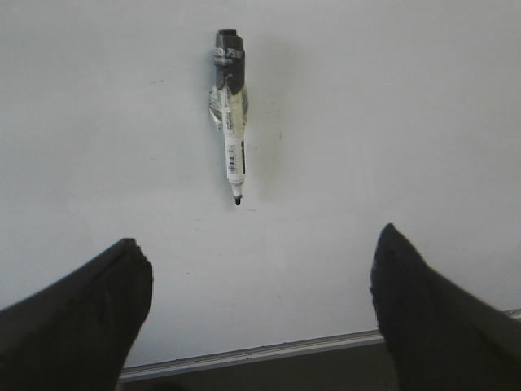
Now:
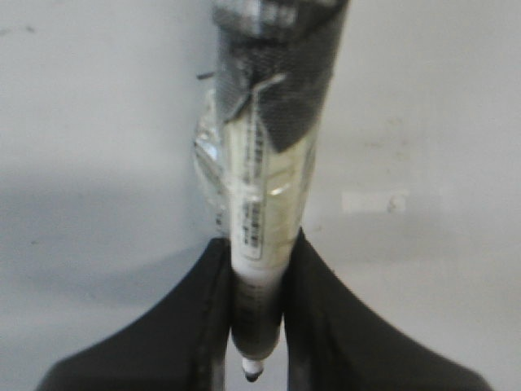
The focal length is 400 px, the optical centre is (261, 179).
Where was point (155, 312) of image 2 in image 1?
on the gripper
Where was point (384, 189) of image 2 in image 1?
[276, 129]
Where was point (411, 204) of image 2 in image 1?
[287, 135]
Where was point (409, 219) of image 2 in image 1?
[288, 141]
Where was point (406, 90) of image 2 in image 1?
[274, 93]
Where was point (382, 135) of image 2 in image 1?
[270, 108]
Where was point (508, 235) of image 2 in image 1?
[327, 147]
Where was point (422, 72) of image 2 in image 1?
[277, 87]
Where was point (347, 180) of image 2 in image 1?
[262, 126]
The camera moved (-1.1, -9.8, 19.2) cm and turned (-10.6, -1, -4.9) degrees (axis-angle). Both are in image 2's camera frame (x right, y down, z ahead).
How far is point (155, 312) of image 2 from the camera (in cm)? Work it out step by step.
Match in image 1: it moves with the camera, so can't triangulate
Depth by eye ~ 7.4 cm
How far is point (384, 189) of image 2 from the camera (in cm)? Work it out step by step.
Match in image 1: (276, 129)
Lens distortion: small
With the camera's turn undone = (276, 129) rotated by (10.6, 1, 4.9) degrees = (291, 53)
Disparity in y = 53 - 189 = -136 px
Pixels from centre = 53 - 179 = -126 px
Depth = (focal length * move down - pixels from centre * move ahead) / disparity = (400 * (-9.8) - (-126) * 19.2) / (-136) = (-3920 - (-2419.2)) / (-136) = -1500.8 / (-136) = 11.0 cm
